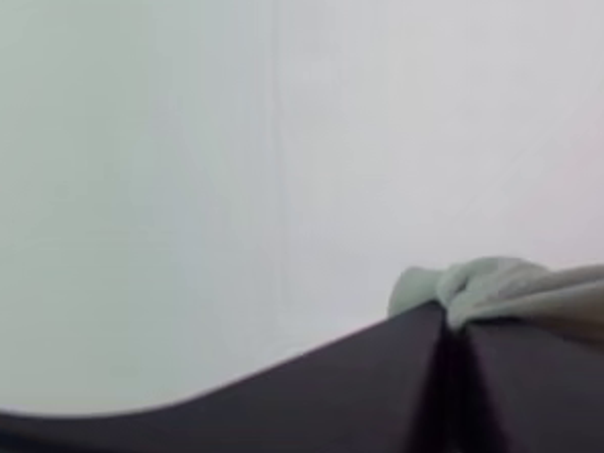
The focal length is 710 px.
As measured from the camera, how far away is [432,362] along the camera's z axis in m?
0.076

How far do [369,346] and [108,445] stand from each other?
41 millimetres

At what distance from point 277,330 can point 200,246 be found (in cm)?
7.4

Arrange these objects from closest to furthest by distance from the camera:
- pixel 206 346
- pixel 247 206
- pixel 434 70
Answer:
pixel 434 70 < pixel 247 206 < pixel 206 346

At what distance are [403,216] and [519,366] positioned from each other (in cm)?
35.1

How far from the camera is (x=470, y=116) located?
38.4 centimetres

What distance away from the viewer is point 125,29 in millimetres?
389

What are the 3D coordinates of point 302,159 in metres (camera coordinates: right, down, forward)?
(0.000, -0.039, 0.408)

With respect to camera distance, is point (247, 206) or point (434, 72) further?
point (247, 206)

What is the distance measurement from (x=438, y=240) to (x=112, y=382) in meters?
0.262

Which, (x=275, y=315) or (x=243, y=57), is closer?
(x=243, y=57)

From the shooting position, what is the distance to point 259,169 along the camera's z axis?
41.4 cm

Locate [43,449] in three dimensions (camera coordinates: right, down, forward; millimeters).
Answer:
(-19, 16, 46)

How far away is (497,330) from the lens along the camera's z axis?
8.4cm

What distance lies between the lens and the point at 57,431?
0.159 ft

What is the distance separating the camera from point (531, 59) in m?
0.366

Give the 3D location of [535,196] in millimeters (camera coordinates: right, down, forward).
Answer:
(137, -17, 399)

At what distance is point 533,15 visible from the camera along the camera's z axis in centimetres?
35.5

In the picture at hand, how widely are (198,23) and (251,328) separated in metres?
0.198

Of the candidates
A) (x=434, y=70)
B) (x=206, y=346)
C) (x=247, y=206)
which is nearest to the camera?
(x=434, y=70)

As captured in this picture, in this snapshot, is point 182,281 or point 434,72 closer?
point 434,72

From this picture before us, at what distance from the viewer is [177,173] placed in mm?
422

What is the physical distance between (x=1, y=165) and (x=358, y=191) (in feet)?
0.779
